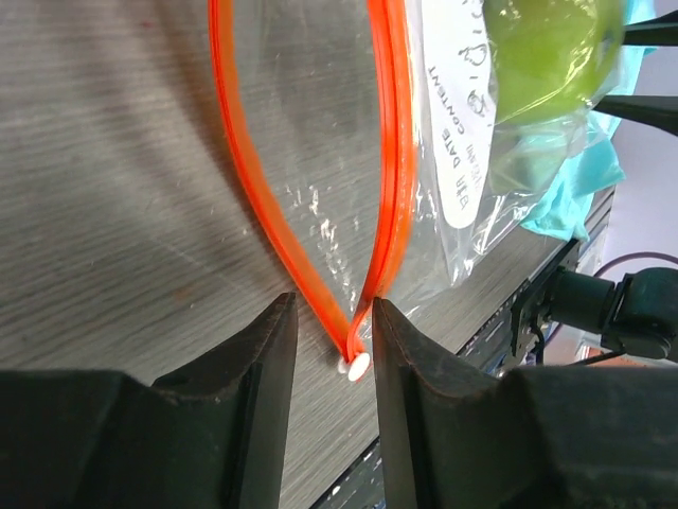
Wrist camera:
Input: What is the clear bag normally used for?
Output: It is normally used for storing food or other small items.
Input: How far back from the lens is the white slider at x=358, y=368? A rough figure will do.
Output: ~22 centimeters
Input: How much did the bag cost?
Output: Can't tell from the photo.
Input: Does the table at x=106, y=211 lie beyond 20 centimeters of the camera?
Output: Nope
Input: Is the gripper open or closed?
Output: The gripper is open, with a gap between its fingers.
